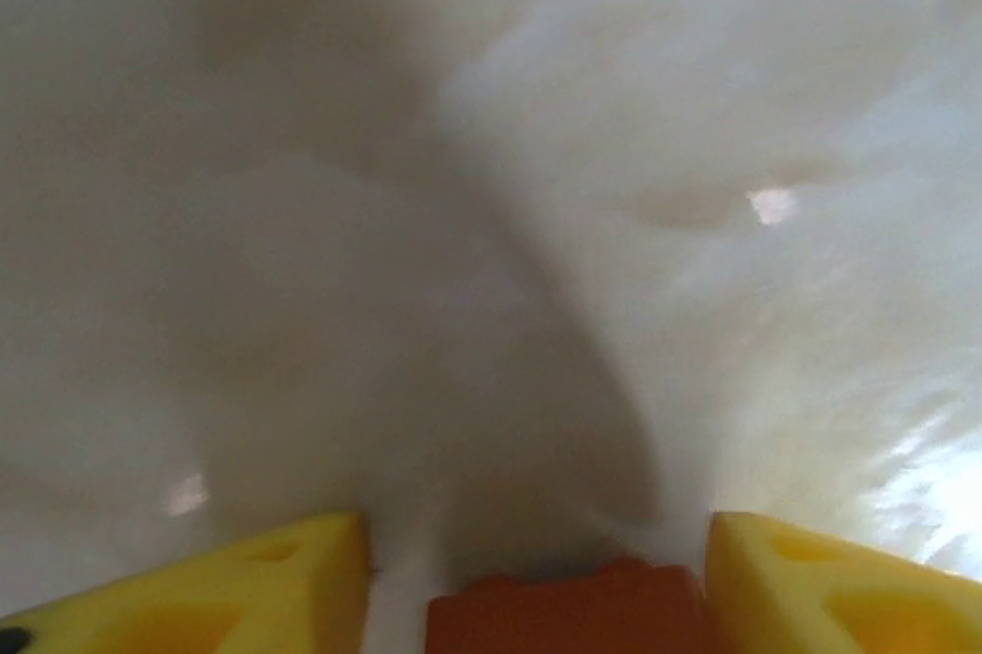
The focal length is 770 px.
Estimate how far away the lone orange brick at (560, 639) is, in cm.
8.2
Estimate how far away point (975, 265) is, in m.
0.083
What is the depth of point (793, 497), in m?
0.094
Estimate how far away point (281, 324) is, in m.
0.080
